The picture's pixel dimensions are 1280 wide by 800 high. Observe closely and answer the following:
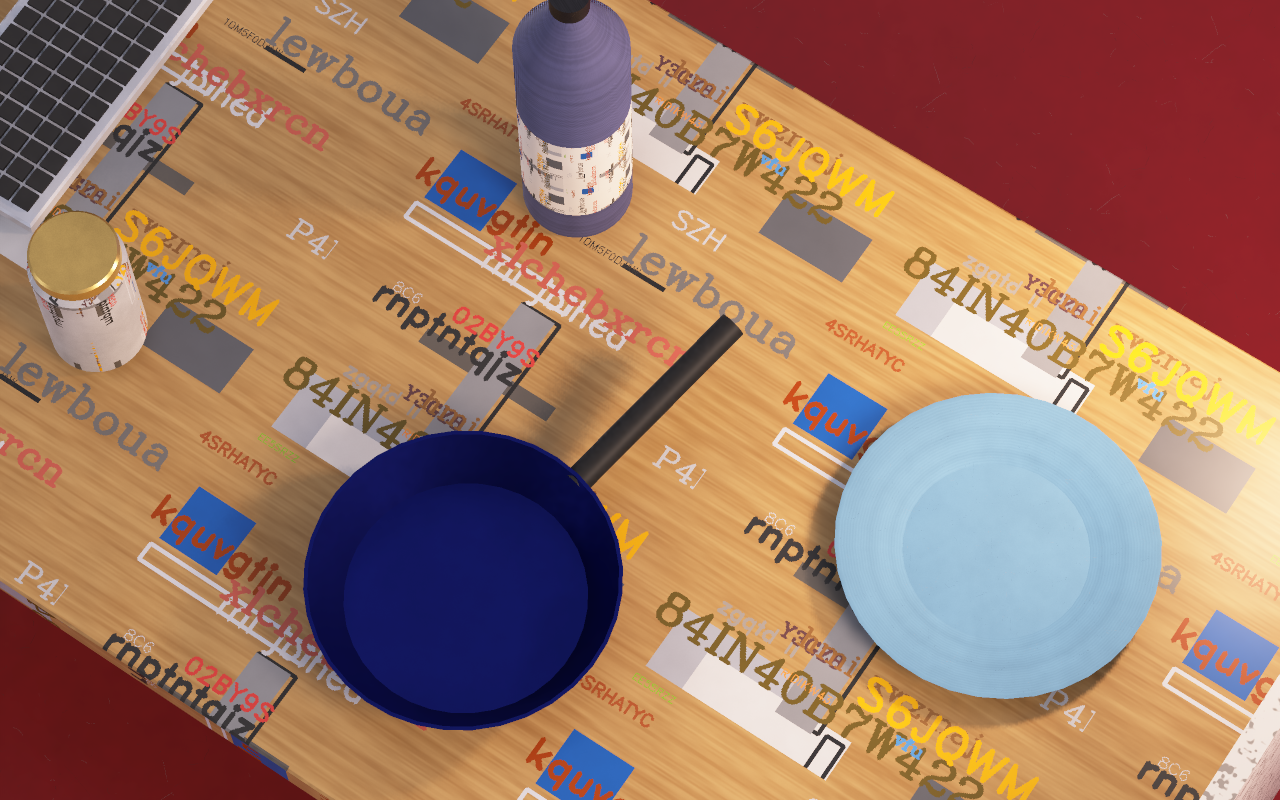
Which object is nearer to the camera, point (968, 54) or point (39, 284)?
point (39, 284)

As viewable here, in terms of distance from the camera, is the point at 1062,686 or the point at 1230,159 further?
the point at 1230,159

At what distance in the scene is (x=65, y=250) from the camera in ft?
8.993

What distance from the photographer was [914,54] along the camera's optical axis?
3.746m

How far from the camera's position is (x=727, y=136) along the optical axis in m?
2.939

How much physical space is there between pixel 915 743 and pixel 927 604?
0.360ft

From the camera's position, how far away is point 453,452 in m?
2.799

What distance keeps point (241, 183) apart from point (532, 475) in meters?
0.353

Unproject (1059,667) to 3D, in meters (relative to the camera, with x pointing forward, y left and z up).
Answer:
(2.744, -0.315, -0.201)

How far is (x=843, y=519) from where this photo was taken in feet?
9.147

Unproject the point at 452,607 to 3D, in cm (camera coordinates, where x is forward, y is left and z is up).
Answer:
(277.7, 14.2, -15.7)

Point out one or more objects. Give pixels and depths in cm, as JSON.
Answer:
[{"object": "pan", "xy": [477, 566], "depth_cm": 279.0}, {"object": "bottle", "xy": [574, 115], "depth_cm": 271.3}]

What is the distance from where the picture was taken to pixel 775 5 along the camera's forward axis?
12.365ft

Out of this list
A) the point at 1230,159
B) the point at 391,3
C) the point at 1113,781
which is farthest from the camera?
the point at 1230,159

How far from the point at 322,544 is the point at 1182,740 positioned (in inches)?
26.07

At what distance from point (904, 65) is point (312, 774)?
1293 millimetres

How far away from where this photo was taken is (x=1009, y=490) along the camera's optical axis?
9.229ft

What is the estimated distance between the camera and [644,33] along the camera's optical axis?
297.7cm
